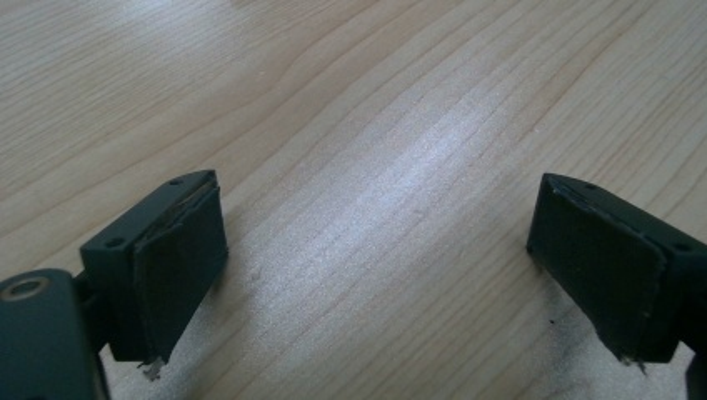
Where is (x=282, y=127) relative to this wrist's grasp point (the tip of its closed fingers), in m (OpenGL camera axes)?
(-0.033, 0.026, -0.006)

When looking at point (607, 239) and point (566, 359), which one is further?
point (566, 359)

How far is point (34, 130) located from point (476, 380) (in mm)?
151

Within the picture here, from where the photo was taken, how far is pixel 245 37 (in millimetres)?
133

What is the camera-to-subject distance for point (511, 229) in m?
0.106

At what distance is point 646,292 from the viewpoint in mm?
64

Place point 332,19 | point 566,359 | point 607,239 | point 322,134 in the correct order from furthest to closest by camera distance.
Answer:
1. point 332,19
2. point 322,134
3. point 566,359
4. point 607,239

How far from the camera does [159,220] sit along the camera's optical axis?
69 mm

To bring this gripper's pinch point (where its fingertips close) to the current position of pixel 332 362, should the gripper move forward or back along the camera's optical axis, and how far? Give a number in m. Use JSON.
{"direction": "back", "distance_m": 0.020}

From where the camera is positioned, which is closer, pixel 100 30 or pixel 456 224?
pixel 456 224

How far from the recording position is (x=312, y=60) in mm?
129

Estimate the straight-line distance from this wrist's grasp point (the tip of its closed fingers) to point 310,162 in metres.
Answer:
0.027

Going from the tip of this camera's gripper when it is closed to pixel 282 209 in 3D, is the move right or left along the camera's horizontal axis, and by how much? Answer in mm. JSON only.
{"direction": "left", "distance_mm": 31}

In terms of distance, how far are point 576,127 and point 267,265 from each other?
110mm

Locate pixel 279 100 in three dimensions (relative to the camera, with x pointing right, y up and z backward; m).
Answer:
(-0.025, 0.034, -0.122)

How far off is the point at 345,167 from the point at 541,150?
64 mm

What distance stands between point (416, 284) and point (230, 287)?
5.0cm

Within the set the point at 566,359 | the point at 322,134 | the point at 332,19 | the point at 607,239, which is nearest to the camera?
the point at 607,239

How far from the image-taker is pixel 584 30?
13.9cm

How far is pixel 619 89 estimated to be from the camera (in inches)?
5.05

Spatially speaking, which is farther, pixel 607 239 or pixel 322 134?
pixel 322 134

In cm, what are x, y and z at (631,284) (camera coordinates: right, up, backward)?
(5.2, -1.6, -6.7)

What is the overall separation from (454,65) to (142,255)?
4.54 inches

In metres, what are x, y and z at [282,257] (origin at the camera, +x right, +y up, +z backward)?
(-0.020, -0.016, -0.101)

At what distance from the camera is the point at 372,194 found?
0.359 ft

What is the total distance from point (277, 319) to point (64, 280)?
4.9 centimetres

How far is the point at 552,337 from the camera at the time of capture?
0.311 feet
